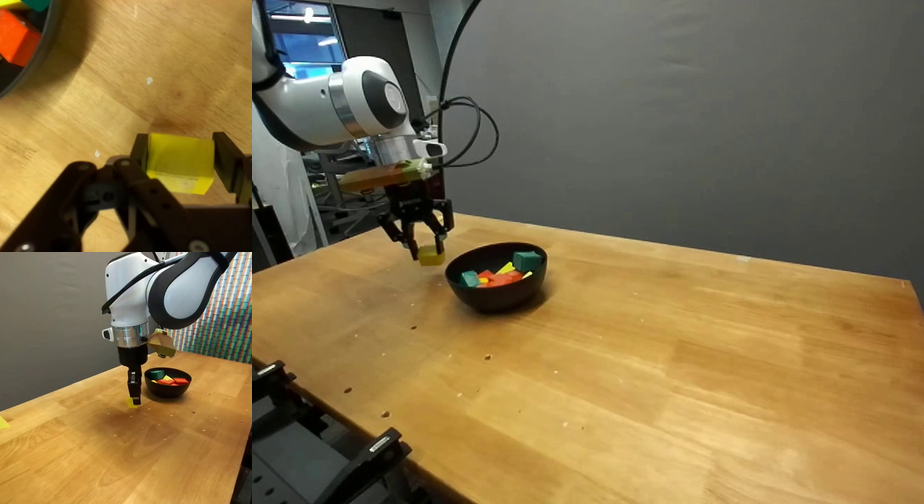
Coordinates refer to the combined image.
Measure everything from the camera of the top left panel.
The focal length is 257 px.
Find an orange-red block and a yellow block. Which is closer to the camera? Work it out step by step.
Orange-red block: at (13, 39), depth ≈ 17.9 cm
Yellow block: at (183, 158), depth ≈ 15.8 cm
Depths: 15.8 < 17.9
Closer: yellow block
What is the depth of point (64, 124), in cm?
22.1
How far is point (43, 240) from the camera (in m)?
0.078
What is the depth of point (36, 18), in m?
0.195
